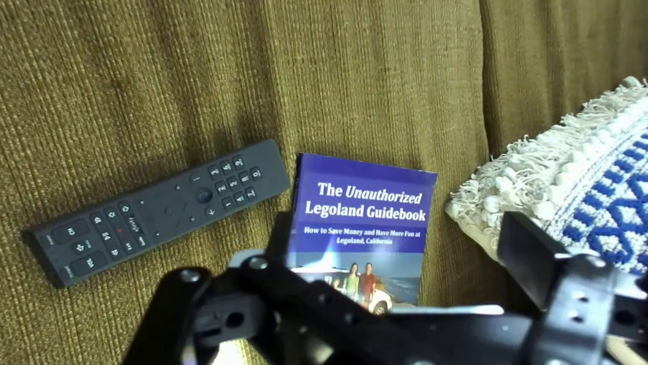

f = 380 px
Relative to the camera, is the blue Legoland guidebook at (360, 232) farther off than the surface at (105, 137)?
Yes
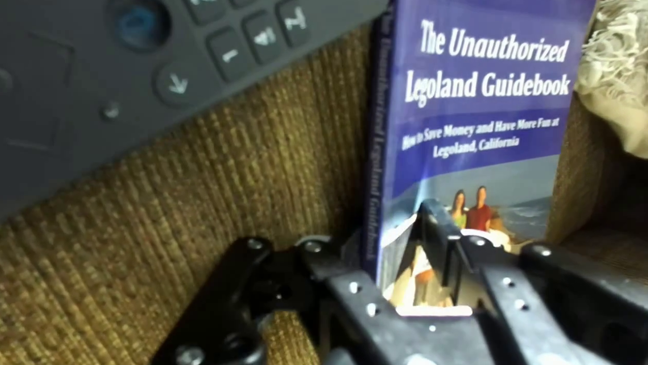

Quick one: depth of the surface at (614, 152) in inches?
14.0 in
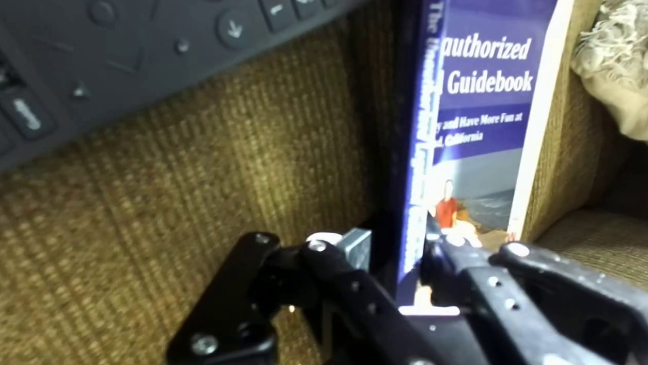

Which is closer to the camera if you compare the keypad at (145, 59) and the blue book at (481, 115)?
The keypad
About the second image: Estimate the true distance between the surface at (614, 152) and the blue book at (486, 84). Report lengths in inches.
10.4 in
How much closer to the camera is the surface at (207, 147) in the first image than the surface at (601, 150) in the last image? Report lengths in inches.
3.2 in
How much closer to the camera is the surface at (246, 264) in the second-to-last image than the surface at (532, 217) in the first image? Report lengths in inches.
10.7 in
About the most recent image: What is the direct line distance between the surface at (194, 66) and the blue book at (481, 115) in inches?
5.8 in
